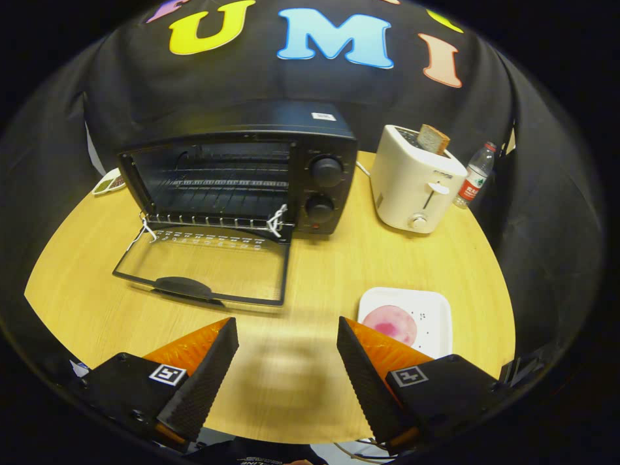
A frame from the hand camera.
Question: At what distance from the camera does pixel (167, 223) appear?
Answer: about 11.9 in

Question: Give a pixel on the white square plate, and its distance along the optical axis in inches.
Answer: (432, 311), 9.8 in

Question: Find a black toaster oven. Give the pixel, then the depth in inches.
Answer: (321, 164), 8.8 in

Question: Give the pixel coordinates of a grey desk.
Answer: I don't see any grey desk in this image.

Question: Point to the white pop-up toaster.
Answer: (415, 180)

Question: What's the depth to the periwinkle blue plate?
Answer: I can't spot any periwinkle blue plate.

